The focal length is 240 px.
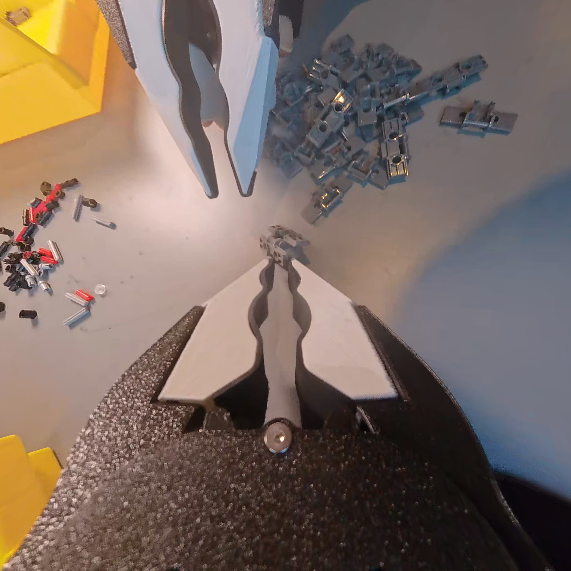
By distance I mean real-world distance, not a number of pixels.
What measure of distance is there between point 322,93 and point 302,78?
0.03 meters

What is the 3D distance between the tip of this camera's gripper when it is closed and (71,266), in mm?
195

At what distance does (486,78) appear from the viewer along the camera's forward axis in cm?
15.1

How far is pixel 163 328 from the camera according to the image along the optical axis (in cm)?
17.6

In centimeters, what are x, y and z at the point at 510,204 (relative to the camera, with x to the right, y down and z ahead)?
(12.7, -4.6, 13.5)

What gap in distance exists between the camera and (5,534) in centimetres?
12.1

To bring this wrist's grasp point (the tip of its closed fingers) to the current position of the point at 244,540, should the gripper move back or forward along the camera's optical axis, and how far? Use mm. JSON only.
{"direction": "back", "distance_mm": 114}

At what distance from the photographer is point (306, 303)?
0.325 feet

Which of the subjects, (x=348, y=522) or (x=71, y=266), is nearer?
(x=348, y=522)

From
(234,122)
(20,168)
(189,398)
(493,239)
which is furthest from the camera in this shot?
(20,168)

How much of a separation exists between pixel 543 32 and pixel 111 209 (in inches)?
12.96

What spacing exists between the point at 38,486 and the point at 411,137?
0.32 meters

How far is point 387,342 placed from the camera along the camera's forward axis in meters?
0.08

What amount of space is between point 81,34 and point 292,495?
345mm

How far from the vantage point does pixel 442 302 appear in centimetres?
13.5

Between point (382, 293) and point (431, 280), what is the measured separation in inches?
1.09

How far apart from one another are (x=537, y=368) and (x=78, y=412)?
0.29 m

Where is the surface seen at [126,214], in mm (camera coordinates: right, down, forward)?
(-136, -61, 205)

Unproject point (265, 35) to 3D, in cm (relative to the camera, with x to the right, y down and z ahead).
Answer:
(-0.8, -10.2, 9.8)

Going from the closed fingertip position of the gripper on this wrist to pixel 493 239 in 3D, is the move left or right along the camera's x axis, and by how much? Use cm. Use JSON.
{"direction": "right", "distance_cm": 11.6}

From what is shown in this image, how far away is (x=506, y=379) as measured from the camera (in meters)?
0.12

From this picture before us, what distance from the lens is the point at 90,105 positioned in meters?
0.23

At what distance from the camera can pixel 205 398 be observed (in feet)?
0.21

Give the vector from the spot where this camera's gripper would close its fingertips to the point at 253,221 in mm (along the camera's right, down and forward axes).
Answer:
(-23, -32, 22)

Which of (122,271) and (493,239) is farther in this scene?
(122,271)

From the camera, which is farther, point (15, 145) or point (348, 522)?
point (15, 145)

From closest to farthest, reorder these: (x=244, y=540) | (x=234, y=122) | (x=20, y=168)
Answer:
(x=244, y=540)
(x=234, y=122)
(x=20, y=168)
